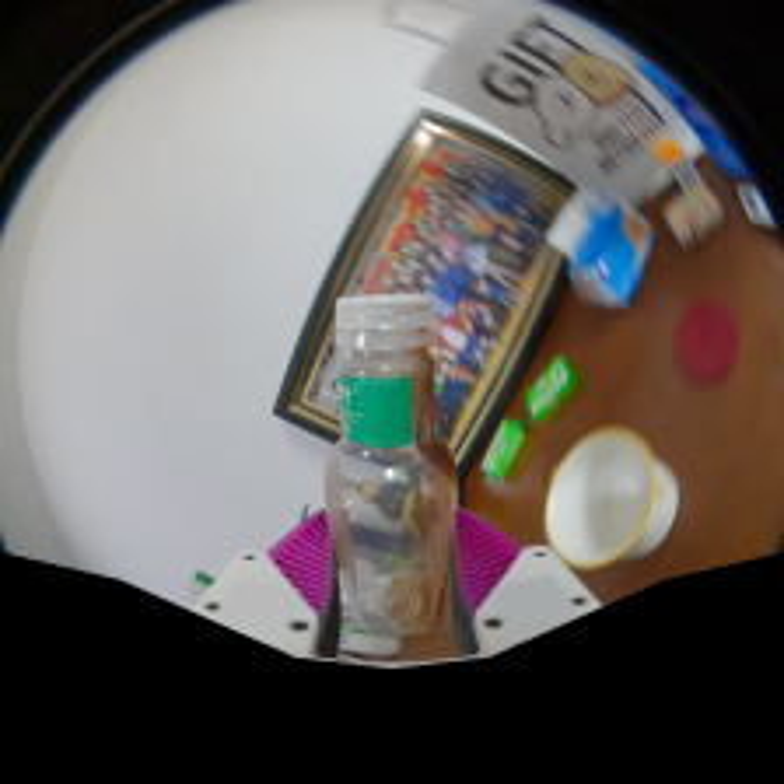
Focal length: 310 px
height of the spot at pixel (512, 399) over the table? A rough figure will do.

approx. 0 cm

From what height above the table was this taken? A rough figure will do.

approx. 28 cm

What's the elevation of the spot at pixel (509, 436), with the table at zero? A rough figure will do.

approx. 2 cm

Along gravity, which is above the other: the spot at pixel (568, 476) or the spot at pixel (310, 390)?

the spot at pixel (310, 390)

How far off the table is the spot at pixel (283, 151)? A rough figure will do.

approx. 53 cm

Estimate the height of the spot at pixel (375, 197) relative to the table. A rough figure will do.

approx. 33 cm

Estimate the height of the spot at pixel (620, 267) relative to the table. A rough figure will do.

approx. 3 cm

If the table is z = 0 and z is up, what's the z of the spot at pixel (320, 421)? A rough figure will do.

approx. 26 cm

